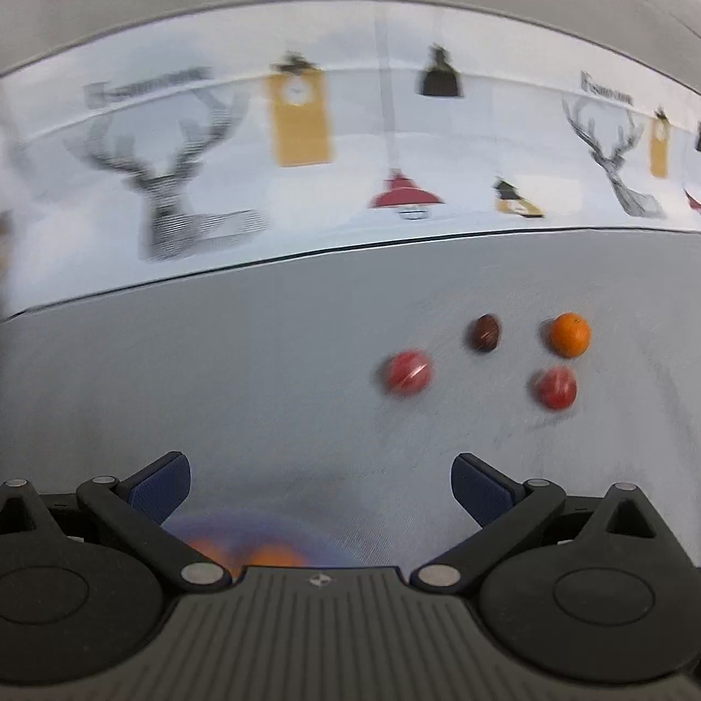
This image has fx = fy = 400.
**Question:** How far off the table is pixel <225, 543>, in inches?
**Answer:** approximately 1.0 inches

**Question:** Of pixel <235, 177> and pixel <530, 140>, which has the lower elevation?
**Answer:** pixel <235, 177>

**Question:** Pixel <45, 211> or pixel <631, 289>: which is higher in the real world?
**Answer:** pixel <45, 211>

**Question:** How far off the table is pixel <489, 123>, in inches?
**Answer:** approximately 2.5 inches

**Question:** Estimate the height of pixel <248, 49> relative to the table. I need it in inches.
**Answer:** approximately 6.0 inches

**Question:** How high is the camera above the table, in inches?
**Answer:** approximately 10.0 inches

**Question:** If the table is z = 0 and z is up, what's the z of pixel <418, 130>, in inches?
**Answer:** approximately 2.1 inches

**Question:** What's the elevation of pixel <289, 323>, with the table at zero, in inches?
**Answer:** approximately 0.0 inches

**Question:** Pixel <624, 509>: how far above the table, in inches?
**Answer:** approximately 6.7 inches

